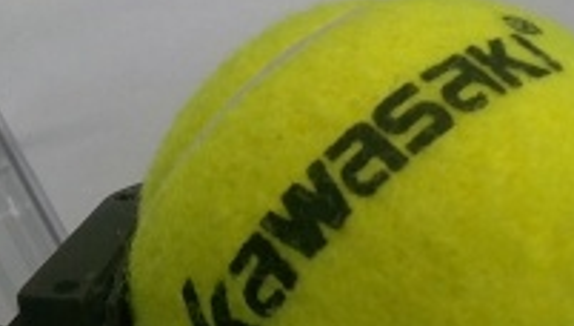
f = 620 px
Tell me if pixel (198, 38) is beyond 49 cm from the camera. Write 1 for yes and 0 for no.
0
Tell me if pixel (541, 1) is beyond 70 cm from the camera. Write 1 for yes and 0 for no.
0
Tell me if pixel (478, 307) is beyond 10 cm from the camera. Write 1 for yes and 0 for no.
0
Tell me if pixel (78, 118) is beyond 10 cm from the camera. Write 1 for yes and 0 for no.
1
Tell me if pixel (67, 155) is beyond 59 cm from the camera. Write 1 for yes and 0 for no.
0
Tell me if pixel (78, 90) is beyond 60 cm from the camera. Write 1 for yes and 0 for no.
0
